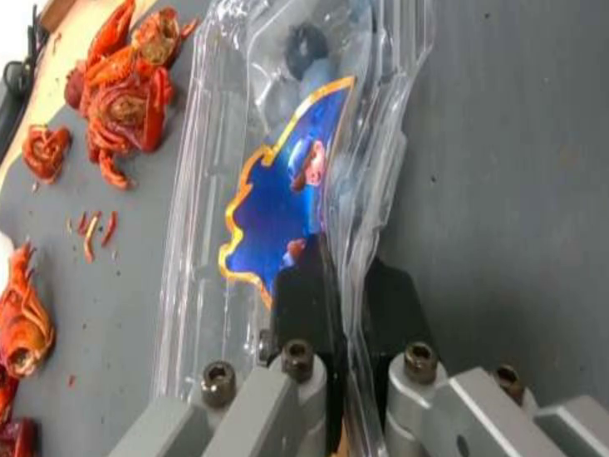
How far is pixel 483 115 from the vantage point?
0.435 ft

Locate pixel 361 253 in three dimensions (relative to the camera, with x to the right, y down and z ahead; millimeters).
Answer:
(17, 6, 124)

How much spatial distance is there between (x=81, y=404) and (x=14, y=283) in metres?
0.10

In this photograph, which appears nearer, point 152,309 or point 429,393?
point 429,393

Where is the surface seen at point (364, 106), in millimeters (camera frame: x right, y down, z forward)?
(21, -33, 147)

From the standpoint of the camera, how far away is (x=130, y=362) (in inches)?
8.77

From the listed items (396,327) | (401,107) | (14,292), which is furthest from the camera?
(14,292)

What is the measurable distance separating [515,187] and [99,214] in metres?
0.28

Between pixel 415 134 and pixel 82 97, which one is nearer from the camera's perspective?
pixel 415 134

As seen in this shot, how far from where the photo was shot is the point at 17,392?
0.30m

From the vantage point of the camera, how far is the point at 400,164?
0.466ft

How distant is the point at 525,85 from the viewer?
0.13m

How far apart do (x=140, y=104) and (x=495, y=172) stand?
9.06 inches

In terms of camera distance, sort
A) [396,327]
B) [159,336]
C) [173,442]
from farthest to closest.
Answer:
[159,336] → [396,327] → [173,442]

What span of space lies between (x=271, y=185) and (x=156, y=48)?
0.568 ft

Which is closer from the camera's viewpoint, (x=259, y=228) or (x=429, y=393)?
(x=429, y=393)

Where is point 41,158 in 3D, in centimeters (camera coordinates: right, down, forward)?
(-24.5, -4.9, 37.3)

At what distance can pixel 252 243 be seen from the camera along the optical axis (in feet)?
0.51

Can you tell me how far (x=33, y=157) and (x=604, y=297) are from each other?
430 millimetres

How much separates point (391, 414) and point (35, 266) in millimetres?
367

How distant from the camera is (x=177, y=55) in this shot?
0.29m

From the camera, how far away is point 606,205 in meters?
0.10

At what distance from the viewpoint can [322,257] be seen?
0.406ft
